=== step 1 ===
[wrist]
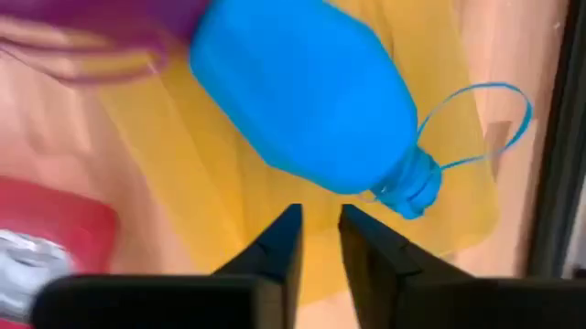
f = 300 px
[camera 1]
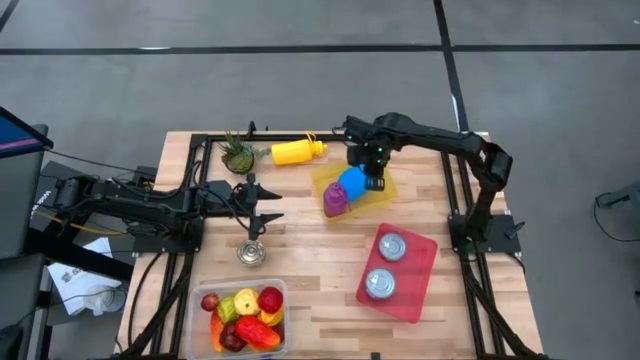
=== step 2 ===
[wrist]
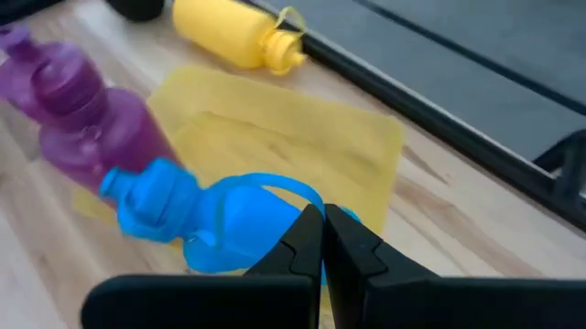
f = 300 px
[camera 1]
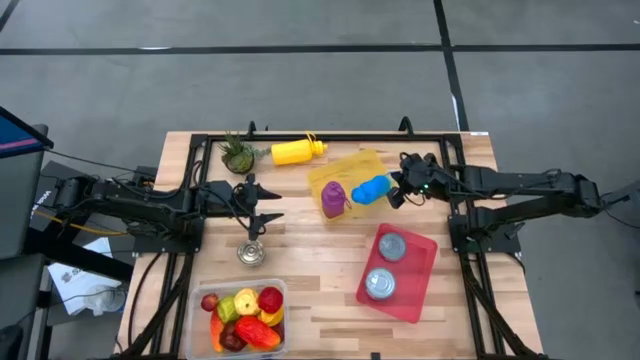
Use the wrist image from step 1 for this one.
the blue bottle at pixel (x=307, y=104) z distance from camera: 14.0 cm
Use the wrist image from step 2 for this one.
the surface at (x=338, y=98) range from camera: 39.4 cm
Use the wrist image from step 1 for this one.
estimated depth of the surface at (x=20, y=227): 18.2 cm
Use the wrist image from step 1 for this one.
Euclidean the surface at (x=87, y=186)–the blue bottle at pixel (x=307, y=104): 20.5 cm
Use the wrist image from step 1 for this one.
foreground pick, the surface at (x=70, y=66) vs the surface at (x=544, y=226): the surface at (x=70, y=66)
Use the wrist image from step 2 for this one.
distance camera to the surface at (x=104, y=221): 31.0 cm
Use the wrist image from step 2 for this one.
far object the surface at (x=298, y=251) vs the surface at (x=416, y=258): the surface at (x=416, y=258)
